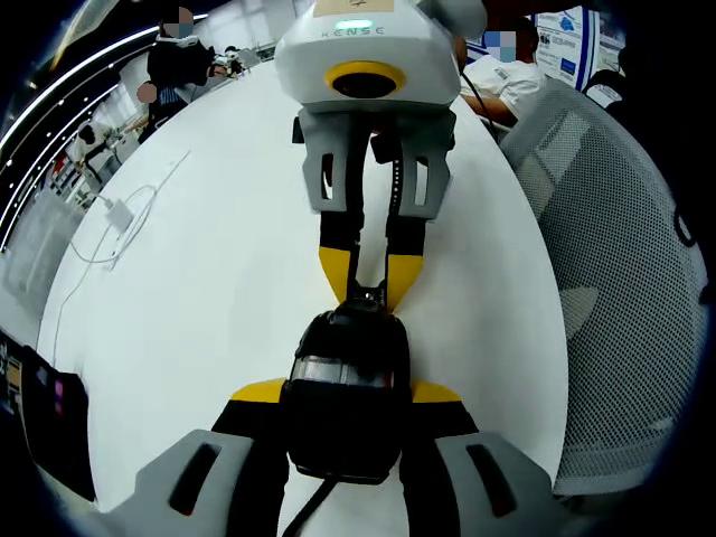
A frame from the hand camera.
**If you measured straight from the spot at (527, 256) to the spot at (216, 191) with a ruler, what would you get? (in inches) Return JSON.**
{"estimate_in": 14.8}

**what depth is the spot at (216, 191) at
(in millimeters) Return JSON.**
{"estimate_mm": 273}

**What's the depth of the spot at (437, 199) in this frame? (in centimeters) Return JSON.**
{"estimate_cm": 12.0}

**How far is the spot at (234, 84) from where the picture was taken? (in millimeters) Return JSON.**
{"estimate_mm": 778}

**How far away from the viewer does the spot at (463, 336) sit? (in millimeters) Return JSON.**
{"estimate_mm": 157}

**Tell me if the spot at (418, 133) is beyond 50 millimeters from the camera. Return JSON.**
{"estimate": true}

